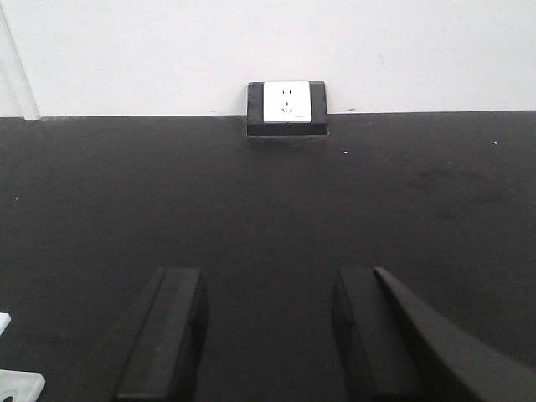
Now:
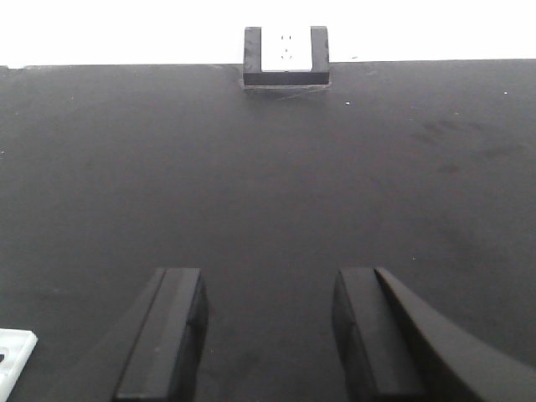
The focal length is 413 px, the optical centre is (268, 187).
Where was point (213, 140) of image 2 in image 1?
[217, 187]
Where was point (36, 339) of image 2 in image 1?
[44, 381]
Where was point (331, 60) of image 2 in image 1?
[329, 112]
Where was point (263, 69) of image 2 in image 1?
[265, 121]
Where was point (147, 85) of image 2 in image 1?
[156, 135]
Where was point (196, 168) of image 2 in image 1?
[200, 214]
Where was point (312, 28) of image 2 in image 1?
[311, 83]
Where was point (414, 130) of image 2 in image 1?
[408, 178]
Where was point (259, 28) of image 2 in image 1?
[261, 84]
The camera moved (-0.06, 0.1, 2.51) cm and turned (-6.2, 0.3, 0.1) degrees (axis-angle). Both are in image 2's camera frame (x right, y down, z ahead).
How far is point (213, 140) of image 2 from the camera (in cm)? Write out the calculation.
In image 1: (217, 187)
Lens distortion: small
With the camera's turn undone = (217, 187) rotated by (6.2, -0.3, -0.1) degrees = (214, 142)
Disparity in y = 142 - 140 = 2 px, too small to triangulate
Estimated depth ~ 59.6 cm
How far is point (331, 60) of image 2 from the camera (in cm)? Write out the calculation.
In image 1: (329, 112)
Lens distortion: small
With the camera's turn undone = (329, 112) rotated by (6.2, -0.3, -0.1) degrees = (328, 65)
Disparity in y = 65 - 60 = 5 px, too small to triangulate
Estimated depth ~ 78.2 cm
